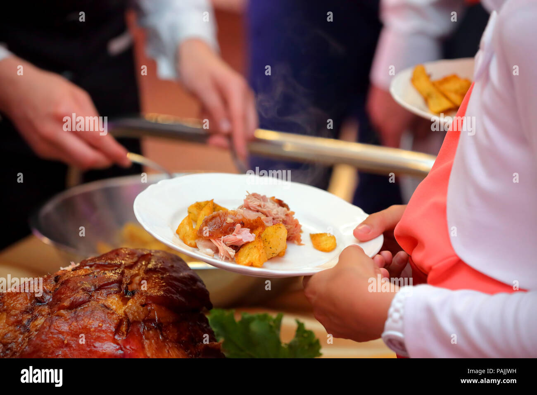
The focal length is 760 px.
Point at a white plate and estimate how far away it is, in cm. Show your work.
Position in the image: (232, 194)
Opposite edges: (136, 201), (383, 237)
Apparent size = sqrt((383 - 136)^2 + (237 - 201)^2) = 250 px
Actual size ≈ 24.6 cm
Distance from the camera = focal length * actual size / apparent size = 760 * 24.6 / 250 = 74.8 cm
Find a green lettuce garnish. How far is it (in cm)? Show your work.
Position in the image: (261, 336)
Opposite edges: (210, 324), (320, 348)
Apparent size = sqrt((320 - 210)^2 + (348 - 324)^2) = 113 px
Actual size ≈ 11.8 cm
Distance from the camera = focal length * actual size / apparent size = 760 * 11.8 / 113 = 79.4 cm
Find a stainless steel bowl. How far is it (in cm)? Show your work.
Position in the image: (109, 223)
Opposite edges: (46, 202), (274, 294)
Apparent size = sqrt((274 - 46)^2 + (294 - 202)^2) = 246 px
Actual size ≈ 32.7 cm
Distance from the camera = focal length * actual size / apparent size = 760 * 32.7 / 246 = 101.0 cm
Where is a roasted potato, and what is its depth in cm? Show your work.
Position in the image: (430, 91)
Opposite edges: (413, 70), (445, 110)
Apparent size = sqrt((445 - 413)^2 + (110 - 70)^2) = 51 px
Actual size ≈ 5.7 cm
Distance from the camera = focal length * actual size / apparent size = 760 * 5.7 / 51 = 84.9 cm
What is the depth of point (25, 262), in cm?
98.7
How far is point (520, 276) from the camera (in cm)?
62.1
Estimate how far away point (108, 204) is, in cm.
106.6
